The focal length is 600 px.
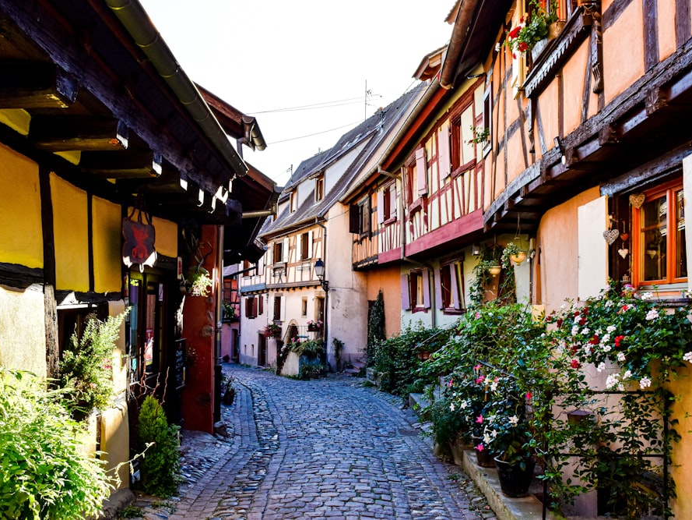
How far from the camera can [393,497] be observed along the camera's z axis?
570 centimetres

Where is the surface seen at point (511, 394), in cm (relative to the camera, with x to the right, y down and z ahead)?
(143, 116, 518)

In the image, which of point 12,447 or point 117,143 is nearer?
point 12,447

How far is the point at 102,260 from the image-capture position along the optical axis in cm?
479

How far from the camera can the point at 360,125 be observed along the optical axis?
81.6ft

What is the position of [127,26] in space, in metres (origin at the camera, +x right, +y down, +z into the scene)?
(-1.14, -1.22, 3.08)

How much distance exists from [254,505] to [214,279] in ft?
11.7

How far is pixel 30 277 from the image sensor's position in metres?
3.51

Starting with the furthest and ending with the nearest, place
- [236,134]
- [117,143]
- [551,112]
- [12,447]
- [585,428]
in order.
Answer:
[236,134] > [551,112] > [585,428] > [117,143] > [12,447]

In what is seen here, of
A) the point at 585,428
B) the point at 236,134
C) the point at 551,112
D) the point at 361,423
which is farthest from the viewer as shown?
the point at 361,423

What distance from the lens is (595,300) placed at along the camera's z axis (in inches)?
177

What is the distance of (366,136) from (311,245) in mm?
4332

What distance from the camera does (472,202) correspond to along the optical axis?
8.96 metres

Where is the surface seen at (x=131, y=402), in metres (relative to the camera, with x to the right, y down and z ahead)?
(-1.95, 1.30, 5.37)

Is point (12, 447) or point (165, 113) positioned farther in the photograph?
point (165, 113)

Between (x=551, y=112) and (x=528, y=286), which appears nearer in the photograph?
(x=551, y=112)

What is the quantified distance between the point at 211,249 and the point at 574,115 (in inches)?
203

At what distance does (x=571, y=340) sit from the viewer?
4.38 m

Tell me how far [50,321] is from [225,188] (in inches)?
119

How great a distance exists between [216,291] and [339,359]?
11.4 m

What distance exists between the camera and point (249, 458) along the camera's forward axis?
7.37 m

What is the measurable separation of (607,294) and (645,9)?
1.93 metres

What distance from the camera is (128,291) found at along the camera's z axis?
18.2ft
